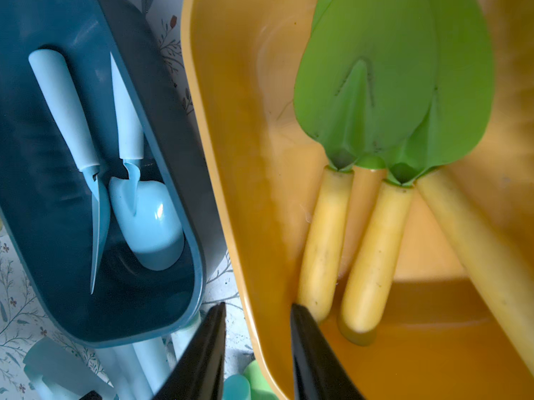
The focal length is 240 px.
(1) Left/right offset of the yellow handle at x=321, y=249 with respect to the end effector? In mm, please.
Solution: right 36 mm
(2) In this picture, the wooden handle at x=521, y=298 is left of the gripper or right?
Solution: right
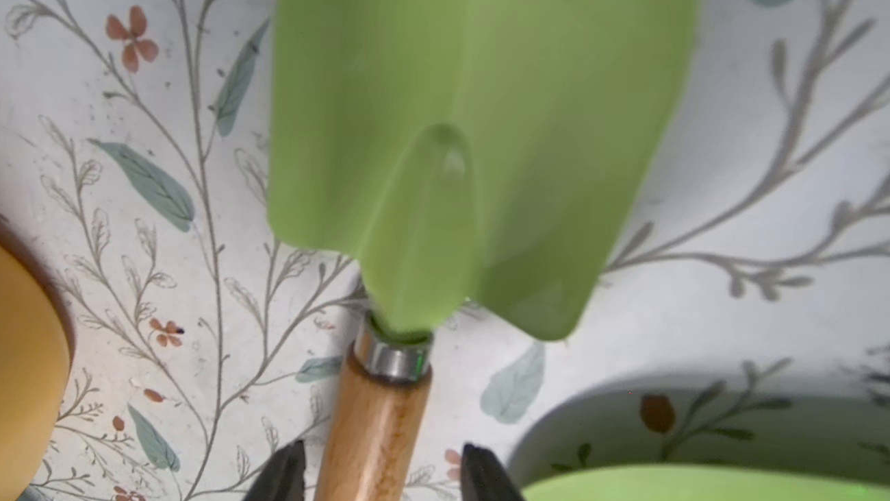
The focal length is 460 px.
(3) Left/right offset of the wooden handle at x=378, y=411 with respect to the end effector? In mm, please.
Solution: left 3 mm
